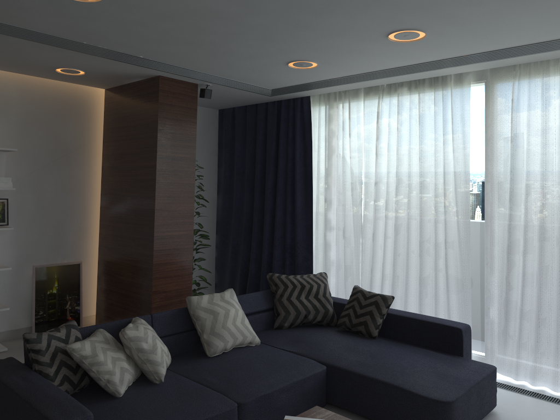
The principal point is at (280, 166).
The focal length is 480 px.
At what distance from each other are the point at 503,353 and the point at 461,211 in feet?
3.90

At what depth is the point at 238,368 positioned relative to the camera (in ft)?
10.3

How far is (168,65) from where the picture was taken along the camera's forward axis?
4180mm

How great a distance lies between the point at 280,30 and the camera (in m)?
3.22

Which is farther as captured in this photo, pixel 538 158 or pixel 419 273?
pixel 419 273

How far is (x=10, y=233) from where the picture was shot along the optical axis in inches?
183

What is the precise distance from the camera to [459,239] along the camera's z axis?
426cm

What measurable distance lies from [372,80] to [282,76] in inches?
33.7

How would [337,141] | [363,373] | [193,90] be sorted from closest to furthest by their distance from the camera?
1. [363,373]
2. [193,90]
3. [337,141]

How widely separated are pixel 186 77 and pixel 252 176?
70.0 inches

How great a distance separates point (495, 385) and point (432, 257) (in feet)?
4.32

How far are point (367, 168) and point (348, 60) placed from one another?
139 centimetres

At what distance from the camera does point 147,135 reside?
4632mm

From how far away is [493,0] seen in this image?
8.68 feet

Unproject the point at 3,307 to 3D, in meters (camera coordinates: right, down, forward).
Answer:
(-2.50, 1.27, 4.36)

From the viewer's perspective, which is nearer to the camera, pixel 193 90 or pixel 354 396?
pixel 354 396

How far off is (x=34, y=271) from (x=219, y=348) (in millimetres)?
2460

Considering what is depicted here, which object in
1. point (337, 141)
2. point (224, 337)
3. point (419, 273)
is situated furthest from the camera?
point (337, 141)

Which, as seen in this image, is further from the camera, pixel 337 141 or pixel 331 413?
pixel 337 141

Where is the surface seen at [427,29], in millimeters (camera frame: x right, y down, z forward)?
(955, -892, 3131)

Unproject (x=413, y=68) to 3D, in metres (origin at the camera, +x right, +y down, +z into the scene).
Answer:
(1.13, -0.83, 4.08)

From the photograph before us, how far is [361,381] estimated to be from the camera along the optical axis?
3.15 m

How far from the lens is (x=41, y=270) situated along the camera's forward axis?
15.9ft
